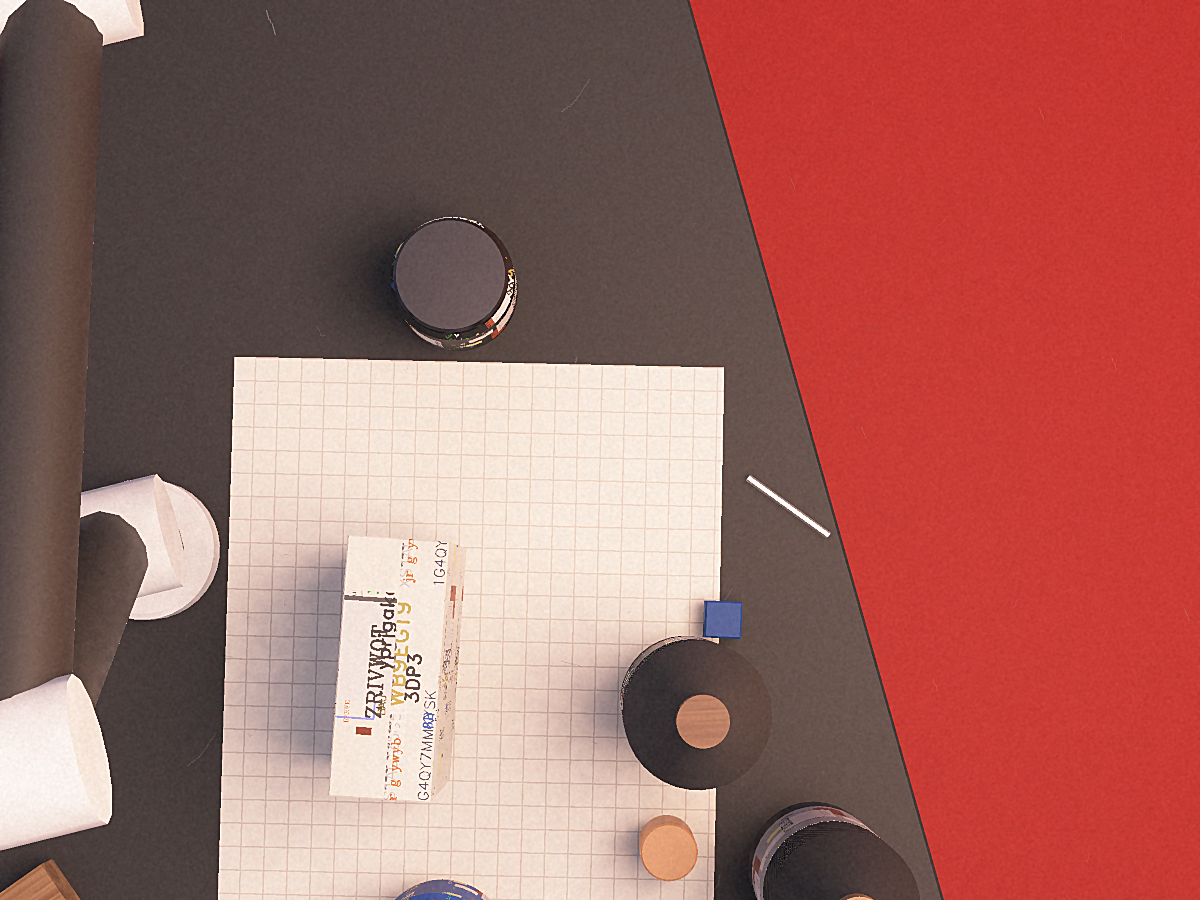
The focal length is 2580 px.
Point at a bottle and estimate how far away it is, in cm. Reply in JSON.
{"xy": [695, 712], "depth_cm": 144.8}
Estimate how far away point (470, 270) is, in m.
1.676
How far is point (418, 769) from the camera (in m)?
1.550
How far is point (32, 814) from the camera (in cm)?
118.5
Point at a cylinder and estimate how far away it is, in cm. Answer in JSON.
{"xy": [667, 848], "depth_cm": 168.3}
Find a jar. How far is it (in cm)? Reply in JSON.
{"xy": [454, 283], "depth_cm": 167.5}
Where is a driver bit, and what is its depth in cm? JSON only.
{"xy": [788, 506], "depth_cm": 176.2}
